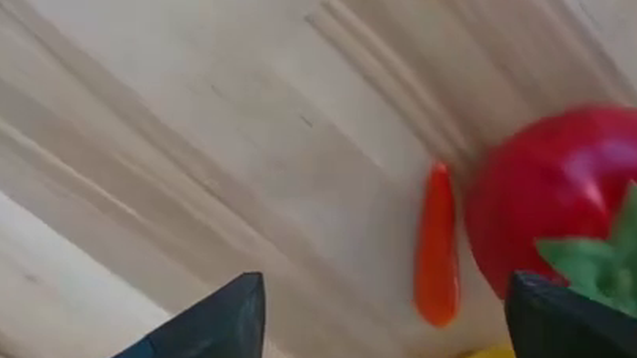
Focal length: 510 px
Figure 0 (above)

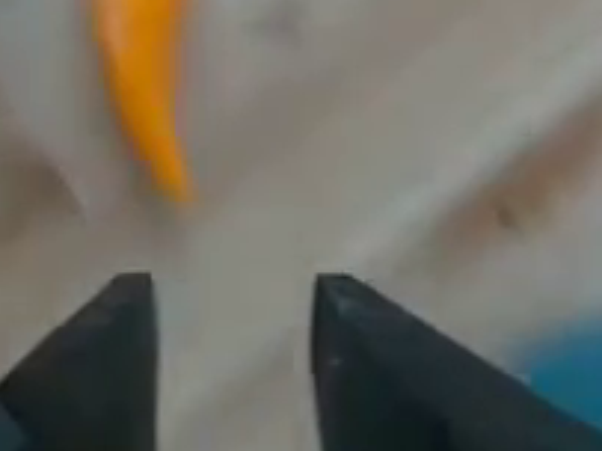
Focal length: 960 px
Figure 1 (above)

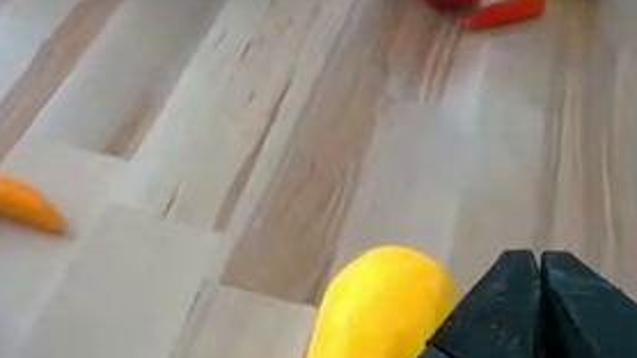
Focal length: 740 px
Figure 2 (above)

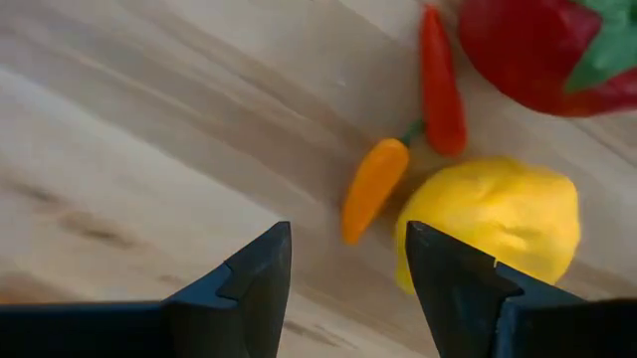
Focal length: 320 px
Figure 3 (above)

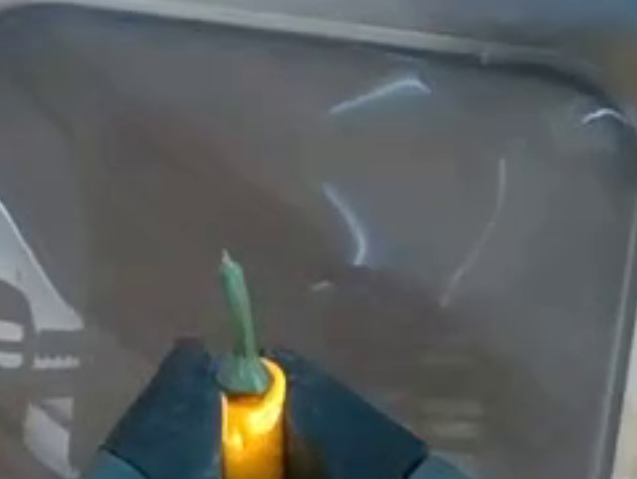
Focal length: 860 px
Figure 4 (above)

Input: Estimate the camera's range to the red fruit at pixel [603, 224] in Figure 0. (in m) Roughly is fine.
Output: ~0.11 metres.
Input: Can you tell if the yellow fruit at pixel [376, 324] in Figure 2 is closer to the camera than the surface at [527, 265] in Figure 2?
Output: No.
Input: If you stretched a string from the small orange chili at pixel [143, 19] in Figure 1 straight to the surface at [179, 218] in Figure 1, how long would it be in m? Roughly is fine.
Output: ~0.04 metres.
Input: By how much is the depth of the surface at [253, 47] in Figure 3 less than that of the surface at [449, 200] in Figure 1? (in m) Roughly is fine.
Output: 0.07 metres.
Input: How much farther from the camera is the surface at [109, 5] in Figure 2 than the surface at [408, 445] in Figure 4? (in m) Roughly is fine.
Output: 0.30 metres.
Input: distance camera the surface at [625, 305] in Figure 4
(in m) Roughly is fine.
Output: ~0.15 metres.
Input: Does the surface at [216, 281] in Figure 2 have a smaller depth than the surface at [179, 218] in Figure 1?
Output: No.
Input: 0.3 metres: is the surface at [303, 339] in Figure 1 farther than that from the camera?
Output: No.
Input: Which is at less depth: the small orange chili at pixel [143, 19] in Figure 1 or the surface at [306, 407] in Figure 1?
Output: The small orange chili at pixel [143, 19] in Figure 1.
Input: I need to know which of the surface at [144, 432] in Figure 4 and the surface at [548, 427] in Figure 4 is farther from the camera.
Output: The surface at [548, 427] in Figure 4.
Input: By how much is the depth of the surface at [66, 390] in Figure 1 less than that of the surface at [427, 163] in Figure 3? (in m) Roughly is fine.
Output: 0.07 metres.
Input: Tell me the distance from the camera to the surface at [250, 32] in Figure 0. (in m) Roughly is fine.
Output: ~0.16 metres.
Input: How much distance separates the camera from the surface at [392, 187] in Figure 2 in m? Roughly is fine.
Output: ~0.32 metres.
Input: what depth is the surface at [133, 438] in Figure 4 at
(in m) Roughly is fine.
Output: ~0.08 metres.
